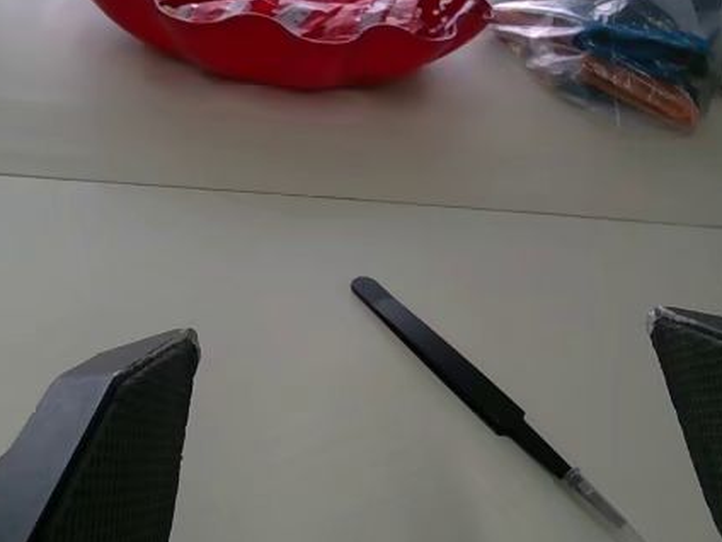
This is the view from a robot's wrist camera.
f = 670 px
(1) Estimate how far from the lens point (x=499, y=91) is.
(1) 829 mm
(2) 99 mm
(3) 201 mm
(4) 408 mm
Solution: (4) 408 mm
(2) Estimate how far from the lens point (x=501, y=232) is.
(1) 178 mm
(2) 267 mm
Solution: (2) 267 mm
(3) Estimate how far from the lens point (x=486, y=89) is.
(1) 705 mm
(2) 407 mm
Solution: (2) 407 mm
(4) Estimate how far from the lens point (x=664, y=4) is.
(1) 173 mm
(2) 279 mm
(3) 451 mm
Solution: (3) 451 mm
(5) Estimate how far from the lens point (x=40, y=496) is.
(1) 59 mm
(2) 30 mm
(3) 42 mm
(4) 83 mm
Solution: (1) 59 mm
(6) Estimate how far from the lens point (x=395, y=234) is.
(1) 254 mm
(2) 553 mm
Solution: (1) 254 mm
